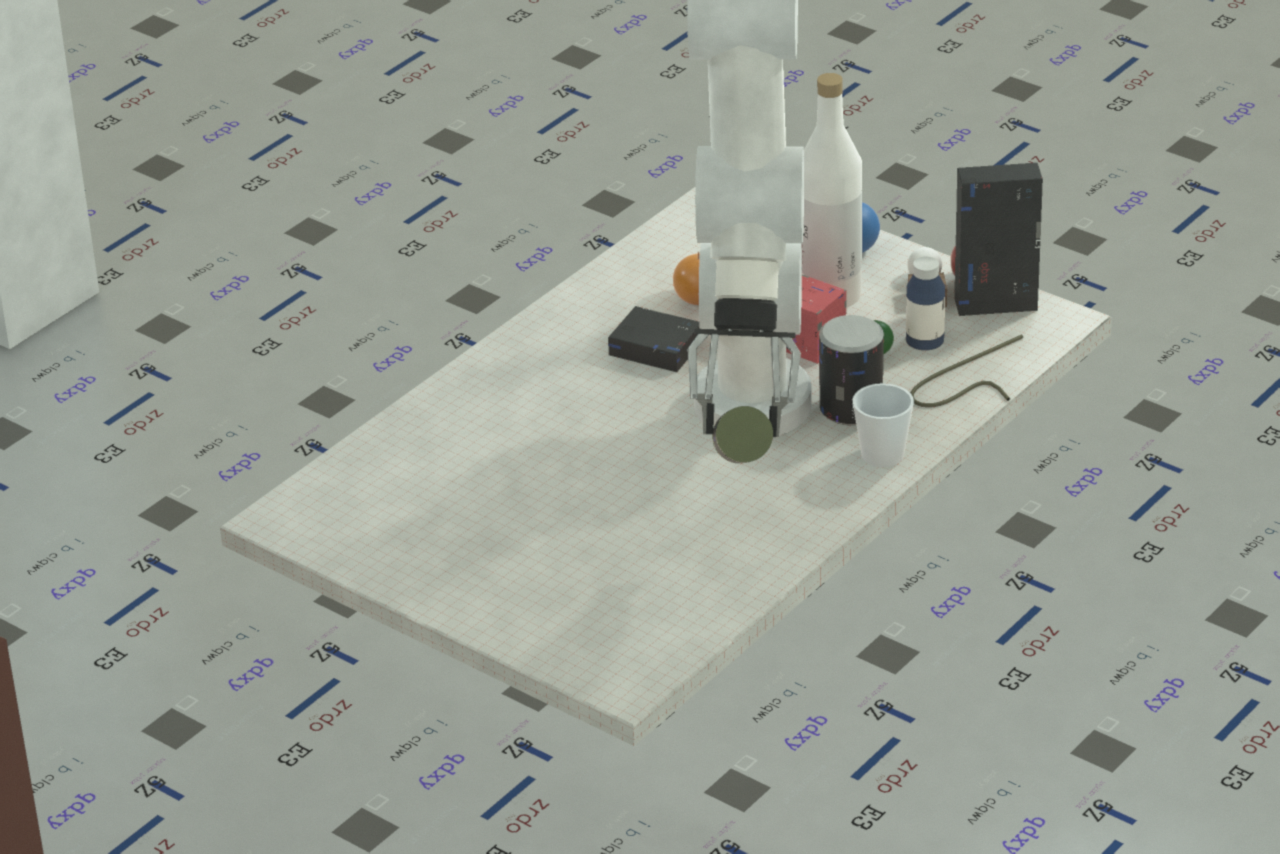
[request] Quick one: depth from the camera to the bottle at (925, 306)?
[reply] 4.25 m.
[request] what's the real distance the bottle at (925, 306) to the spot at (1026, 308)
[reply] 0.16 m.
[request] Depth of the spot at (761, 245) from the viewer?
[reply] 3.84 m.
